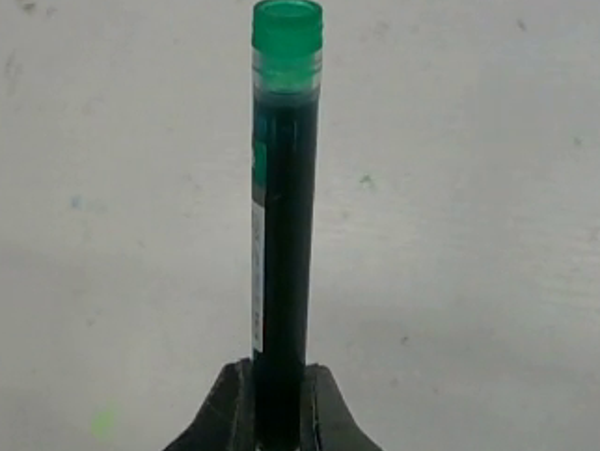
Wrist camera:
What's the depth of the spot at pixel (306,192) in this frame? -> 112 millimeters
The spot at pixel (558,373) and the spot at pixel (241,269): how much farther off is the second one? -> 58 millimeters
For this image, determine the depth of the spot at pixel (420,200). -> 309 millimeters
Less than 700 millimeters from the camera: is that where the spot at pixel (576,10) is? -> yes
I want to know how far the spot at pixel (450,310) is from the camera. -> 298 millimeters
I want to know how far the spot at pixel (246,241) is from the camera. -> 338 millimeters
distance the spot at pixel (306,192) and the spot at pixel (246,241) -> 228 millimeters
